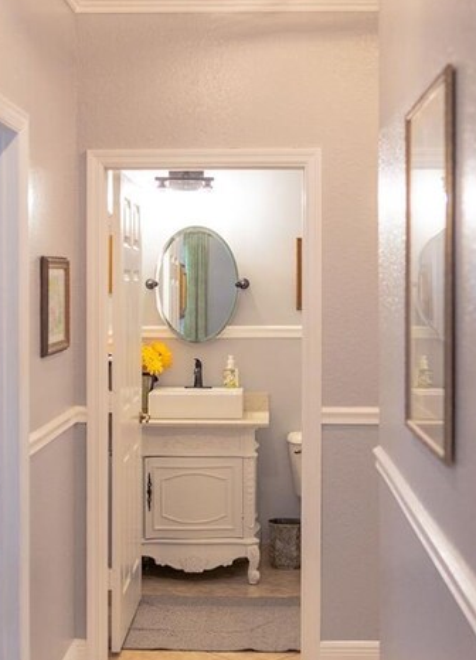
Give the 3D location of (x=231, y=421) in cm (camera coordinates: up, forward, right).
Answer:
(-47, 557, -3)

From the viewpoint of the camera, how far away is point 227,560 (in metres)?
5.62

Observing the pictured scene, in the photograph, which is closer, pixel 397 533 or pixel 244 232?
pixel 397 533

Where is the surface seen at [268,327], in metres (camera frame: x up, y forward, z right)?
(0.01, 6.26, 0.17)

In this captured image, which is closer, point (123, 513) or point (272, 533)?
point (123, 513)

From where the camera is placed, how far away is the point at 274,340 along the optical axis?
246 inches

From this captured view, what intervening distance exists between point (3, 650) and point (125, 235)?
197cm

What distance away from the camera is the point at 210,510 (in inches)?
220

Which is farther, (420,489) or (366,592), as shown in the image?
(366,592)

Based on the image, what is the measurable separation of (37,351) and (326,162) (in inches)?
56.1

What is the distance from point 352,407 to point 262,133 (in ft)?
3.72

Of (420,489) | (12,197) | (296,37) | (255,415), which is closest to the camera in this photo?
(420,489)

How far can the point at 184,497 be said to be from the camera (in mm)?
5588

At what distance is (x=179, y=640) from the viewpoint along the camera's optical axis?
4.68m

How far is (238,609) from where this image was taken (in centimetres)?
514

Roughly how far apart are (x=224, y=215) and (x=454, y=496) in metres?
4.49

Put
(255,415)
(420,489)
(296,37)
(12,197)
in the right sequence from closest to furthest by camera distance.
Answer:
(420,489) < (12,197) < (296,37) < (255,415)

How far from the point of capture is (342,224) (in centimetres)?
431

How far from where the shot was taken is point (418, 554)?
2.39m

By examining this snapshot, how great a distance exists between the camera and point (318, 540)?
433 centimetres

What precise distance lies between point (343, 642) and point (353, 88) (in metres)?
2.19

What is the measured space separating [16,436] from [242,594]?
2409 millimetres

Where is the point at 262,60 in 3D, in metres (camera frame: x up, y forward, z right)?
(1.06, 4.28, 0.10)
